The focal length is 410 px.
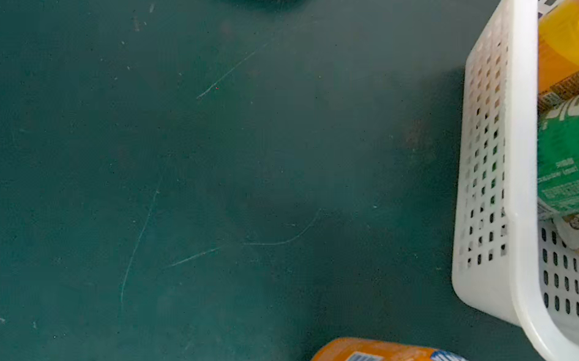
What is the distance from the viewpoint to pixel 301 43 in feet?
1.03

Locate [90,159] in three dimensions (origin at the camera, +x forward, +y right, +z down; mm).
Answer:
(251, -125, -12)

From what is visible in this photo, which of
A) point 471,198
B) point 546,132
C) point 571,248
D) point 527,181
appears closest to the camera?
point 527,181

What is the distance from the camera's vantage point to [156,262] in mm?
245

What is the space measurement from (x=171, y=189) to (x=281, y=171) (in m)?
0.07

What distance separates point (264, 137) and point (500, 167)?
0.15m

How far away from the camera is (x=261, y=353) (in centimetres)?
24.8

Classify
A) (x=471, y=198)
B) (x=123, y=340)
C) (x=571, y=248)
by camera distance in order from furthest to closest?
(x=571, y=248)
(x=471, y=198)
(x=123, y=340)

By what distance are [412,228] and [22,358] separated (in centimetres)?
25.4

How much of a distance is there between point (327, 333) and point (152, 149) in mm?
158

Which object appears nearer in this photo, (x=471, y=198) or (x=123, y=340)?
(x=123, y=340)

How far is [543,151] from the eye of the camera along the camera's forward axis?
26.3 centimetres

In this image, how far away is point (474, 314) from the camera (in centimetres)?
29.2

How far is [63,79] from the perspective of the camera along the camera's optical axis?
260 mm

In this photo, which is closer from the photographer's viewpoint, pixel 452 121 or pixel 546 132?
pixel 546 132

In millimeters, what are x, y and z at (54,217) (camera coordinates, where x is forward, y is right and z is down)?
(236, -139, 20)

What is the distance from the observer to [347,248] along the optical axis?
281 mm

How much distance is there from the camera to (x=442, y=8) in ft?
1.19

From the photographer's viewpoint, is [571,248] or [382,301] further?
[571,248]

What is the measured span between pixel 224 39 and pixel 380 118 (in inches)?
5.04

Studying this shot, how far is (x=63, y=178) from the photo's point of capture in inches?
9.58

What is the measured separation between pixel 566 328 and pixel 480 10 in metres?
0.25

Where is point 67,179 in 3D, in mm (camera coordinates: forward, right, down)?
(244, -136, 0)
